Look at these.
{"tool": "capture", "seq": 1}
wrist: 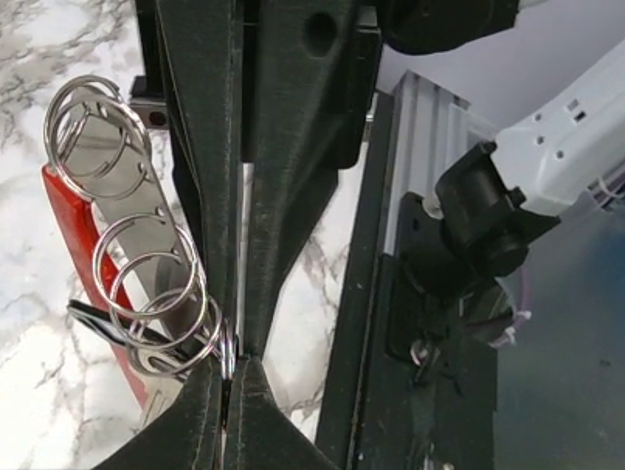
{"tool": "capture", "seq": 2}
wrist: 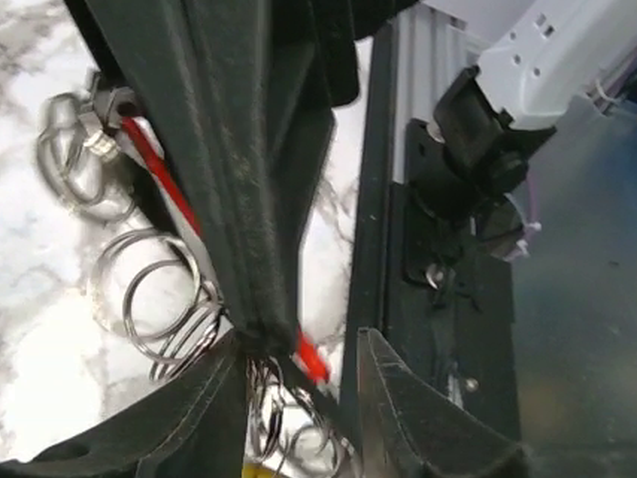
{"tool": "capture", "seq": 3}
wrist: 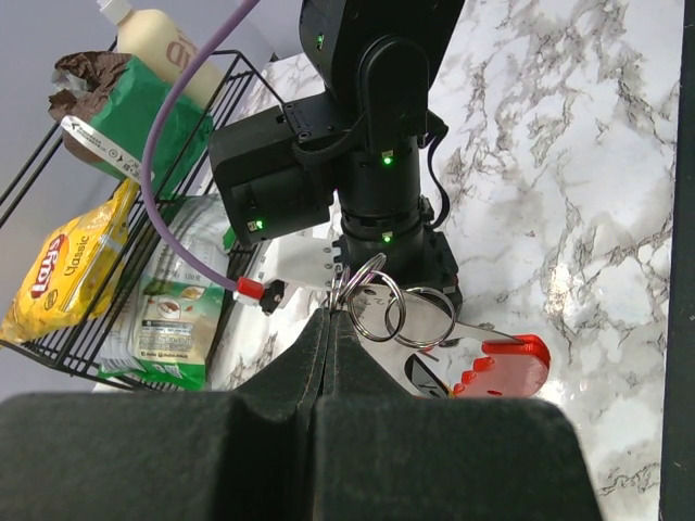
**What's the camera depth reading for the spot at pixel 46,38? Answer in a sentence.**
The depth of the spot at pixel 46,38 is 0.572 m.

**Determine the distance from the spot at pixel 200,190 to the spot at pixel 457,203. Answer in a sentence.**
The vector from the spot at pixel 200,190 to the spot at pixel 457,203 has a length of 0.471 m.

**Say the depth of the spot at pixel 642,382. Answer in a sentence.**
The spot at pixel 642,382 appears at a camera distance of 0.302 m.

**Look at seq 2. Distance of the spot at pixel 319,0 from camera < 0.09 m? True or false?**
false

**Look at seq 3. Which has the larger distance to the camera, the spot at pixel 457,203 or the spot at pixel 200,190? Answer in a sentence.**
Of the spot at pixel 457,203 and the spot at pixel 200,190, the one farther from the camera is the spot at pixel 200,190.

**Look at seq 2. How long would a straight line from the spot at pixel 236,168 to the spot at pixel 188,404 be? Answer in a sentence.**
A straight line from the spot at pixel 236,168 to the spot at pixel 188,404 would be 0.046 m long.

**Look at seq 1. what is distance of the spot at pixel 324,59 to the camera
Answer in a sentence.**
The camera is separated from the spot at pixel 324,59 by 0.142 m.

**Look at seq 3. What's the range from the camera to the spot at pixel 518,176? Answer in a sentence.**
The spot at pixel 518,176 sits 0.439 m from the camera.

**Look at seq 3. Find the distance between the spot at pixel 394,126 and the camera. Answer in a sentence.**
The spot at pixel 394,126 has a depth from the camera of 0.212 m.

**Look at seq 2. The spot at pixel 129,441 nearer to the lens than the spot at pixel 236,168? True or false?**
true

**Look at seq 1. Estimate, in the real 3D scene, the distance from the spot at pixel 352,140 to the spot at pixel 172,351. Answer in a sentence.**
The spot at pixel 352,140 and the spot at pixel 172,351 are 0.093 m apart.

